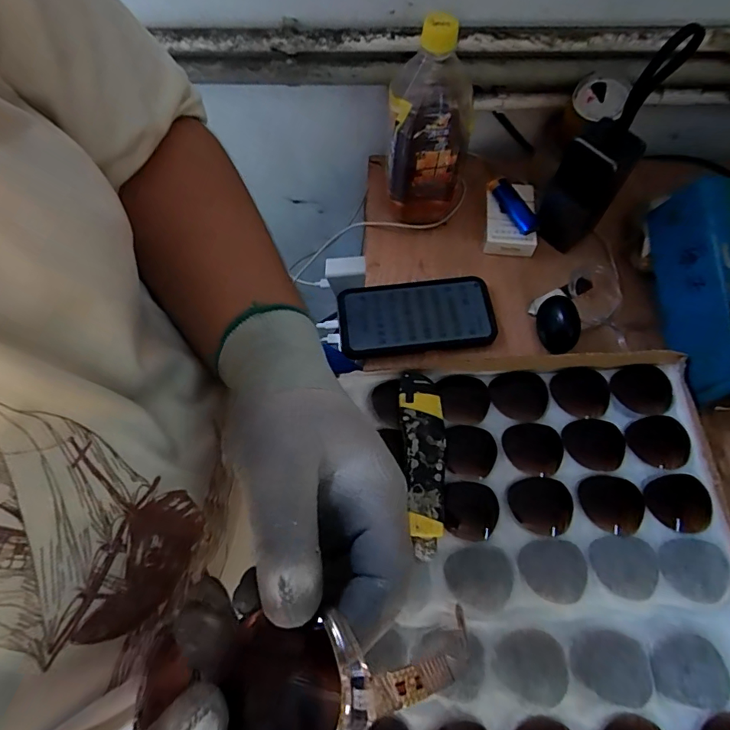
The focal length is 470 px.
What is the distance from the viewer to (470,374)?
45.8 cm

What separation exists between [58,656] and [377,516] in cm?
16.4

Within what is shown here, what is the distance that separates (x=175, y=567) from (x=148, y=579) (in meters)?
0.014

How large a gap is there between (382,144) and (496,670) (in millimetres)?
574

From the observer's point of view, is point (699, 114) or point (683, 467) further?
point (699, 114)

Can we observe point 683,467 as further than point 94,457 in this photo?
Yes

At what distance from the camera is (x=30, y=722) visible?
0.203 metres

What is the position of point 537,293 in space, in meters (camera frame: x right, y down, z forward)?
(0.195, -0.081, 0.527)

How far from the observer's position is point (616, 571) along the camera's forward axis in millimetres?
390

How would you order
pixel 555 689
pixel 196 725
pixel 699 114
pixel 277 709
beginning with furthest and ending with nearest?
1. pixel 699 114
2. pixel 555 689
3. pixel 277 709
4. pixel 196 725

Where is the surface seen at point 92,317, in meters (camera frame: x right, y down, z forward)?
(-0.116, -0.020, 0.198)

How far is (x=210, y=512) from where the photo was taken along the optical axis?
0.827 ft

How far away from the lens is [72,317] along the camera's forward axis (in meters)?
0.190

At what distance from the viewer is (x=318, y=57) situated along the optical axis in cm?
49.4

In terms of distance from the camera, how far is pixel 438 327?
0.495m

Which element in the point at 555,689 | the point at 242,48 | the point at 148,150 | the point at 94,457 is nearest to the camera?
the point at 94,457

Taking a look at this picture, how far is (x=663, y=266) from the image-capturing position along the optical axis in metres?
0.472

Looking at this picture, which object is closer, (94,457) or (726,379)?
(94,457)

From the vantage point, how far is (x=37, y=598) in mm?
198

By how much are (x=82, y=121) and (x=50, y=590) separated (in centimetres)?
21.3

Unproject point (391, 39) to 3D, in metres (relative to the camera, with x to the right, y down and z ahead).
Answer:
(0.027, -0.333, 0.476)

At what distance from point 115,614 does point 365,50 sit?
53.6cm

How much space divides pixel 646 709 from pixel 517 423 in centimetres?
23.3
